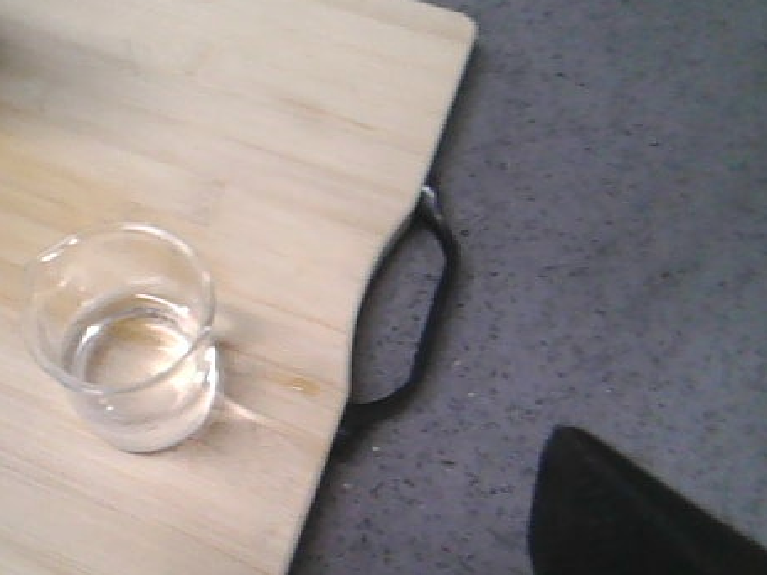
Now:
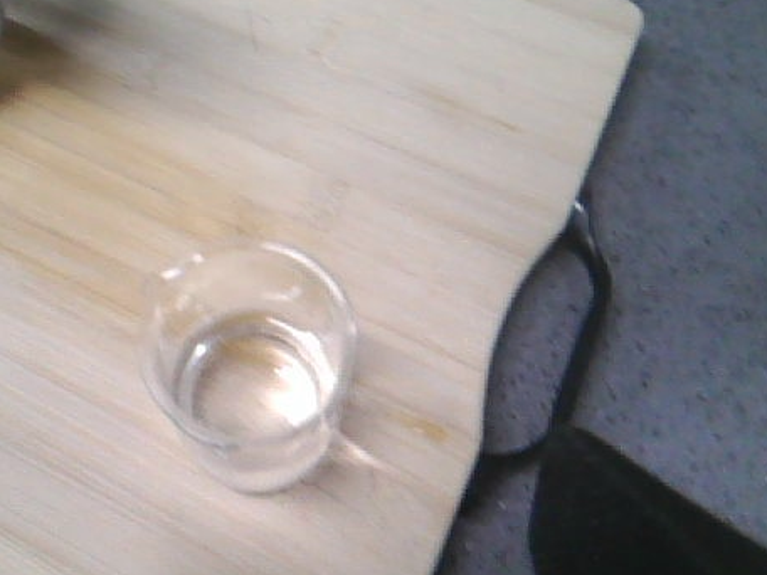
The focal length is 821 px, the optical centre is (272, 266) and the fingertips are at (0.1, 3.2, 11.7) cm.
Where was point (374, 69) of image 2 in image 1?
[243, 84]
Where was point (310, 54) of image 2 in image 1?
[185, 74]
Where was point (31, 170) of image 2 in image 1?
out of view
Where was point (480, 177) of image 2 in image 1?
[339, 170]
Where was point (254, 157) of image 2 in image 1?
[137, 164]
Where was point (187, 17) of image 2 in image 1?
[71, 48]
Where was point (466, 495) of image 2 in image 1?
[337, 437]
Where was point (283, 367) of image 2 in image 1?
[166, 340]
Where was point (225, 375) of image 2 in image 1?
[116, 352]
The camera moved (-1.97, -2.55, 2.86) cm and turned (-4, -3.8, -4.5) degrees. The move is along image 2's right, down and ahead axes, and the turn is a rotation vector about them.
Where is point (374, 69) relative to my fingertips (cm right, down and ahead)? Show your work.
Match in image 1: (243, 84)
Lens distortion: small
With the camera's turn undone = (243, 84) rotated by (4, 3.8, 4.5) degrees = (314, 23)
Parallax in x = 314 - 374 = -60 px
Pixels from centre = 314 - 272 = 42 px
Depth = (focal length * move right - pixels from centre * move ahead) / parallax = (821 * (-1.97) - 42 * 2.86) / (-60) = (-1617.37 - 120.12) / (-60) = -1737.49 / (-60) = 29.0 cm
Right of the camera = (x - centre x) * depth / focal length = (374 - 272) * 29.0 / 821 = 3.6 cm
Down from the camera = (y - centre y) * depth / focal length = (69 - 266) * 29.0 / 821 = -7.0 cm
Offset = (right, down, depth) - fingertips = (3.6, -7.0, 29.0) - (0.1, 3.2, 11.7) = (3.5, -10.2, 17.3) cm
Would closing now pinch that exact spot? no
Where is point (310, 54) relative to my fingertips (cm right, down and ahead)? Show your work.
Match in image 1: (185, 74)
Lens distortion: small
With the camera's turn undone = (185, 74) rotated by (4, 3.8, 4.5) degrees = (256, 9)
Parallax in x = 256 - 310 = -54 px
Pixels from centre = 256 - 272 = -16 px
Depth = (focal length * move right - pixels from centre * move ahead) / parallax = (821 * (-1.97) - (-16) * 2.86) / (-54) = (-1617.37 - (-45.76)) / (-54) = -1571.61 / (-54) = 29.1 cm
Right of the camera = (x - centre x) * depth / focal length = (310 - 272) * 29.1 / 821 = 1.3 cm
Down from the camera = (y - centre y) * depth / focal length = (54 - 266) * 29.1 / 821 = -7.5 cm
Offset = (right, down, depth) - fingertips = (1.3, -7.5, 29.1) - (0.1, 3.2, 11.7) = (1.2, -10.7, 17.4) cm
Would closing now pinch that exact spot? no
